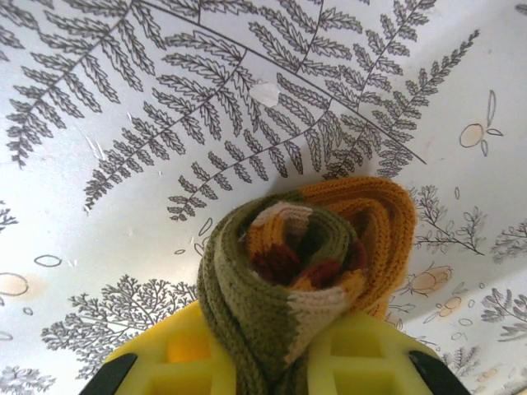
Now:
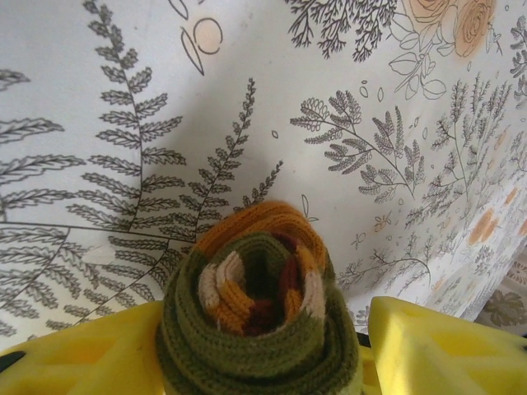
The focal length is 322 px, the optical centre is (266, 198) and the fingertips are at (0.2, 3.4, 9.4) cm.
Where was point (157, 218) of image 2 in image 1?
[326, 66]
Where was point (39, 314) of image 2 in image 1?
[205, 141]
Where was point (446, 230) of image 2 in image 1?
out of view
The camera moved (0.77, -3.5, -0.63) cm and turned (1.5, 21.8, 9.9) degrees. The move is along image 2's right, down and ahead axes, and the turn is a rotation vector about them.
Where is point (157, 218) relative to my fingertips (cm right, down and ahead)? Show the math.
Same point in image 1: (326, 66)
Lens distortion: small
Corrected for the turn = (326, 66) rotated by (-1.5, -21.8, -9.9) degrees = (179, 76)
Shift in y = 76 - 218 = -142 px
Pixels from centre = 76 - 198 = -122 px
Depth = (focal length * move down - pixels from centre * move ahead) / shift = (322 * (-3.5) - (-122) * (-0.63)) / (-142) = (-1127 - 76.86) / (-142) = -1203.86 / (-142) = 8.5 cm
Right of the camera = (x - centre x) * depth / focal length = (157 - 266) * 8.5 / 322 = -2.9 cm
Down from the camera = (y - centre y) * depth / focal length = (218 - 198) * 8.5 / 322 = 0.5 cm
Offset = (right, down, depth) - fingertips = (-2.9, 0.5, 8.5) - (0.2, 3.4, 9.4) = (-3.1, -2.9, -0.9) cm
Between the fingers? no
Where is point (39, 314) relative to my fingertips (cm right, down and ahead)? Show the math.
Same point in image 1: (205, 141)
Lens distortion: small
Corrected for the turn = (205, 141) rotated by (-1.5, -21.8, -9.9) degrees = (51, 166)
Shift in y = 166 - 314 = -148 px
Pixels from centre = 166 - 198 = -32 px
Depth = (focal length * move down - pixels from centre * move ahead) / shift = (322 * (-3.5) - (-32) * (-0.63)) / (-148) = (-1127 - 20.16) / (-148) = -1147.16 / (-148) = 7.8 cm
Right of the camera = (x - centre x) * depth / focal length = (39 - 266) * 7.8 / 322 = -5.5 cm
Down from the camera = (y - centre y) * depth / focal length = (314 - 198) * 7.8 / 322 = 2.8 cm
Offset = (right, down, depth) - fingertips = (-5.5, 2.8, 7.8) - (0.2, 3.4, 9.4) = (-5.7, -0.6, -1.6) cm
Between the fingers? no
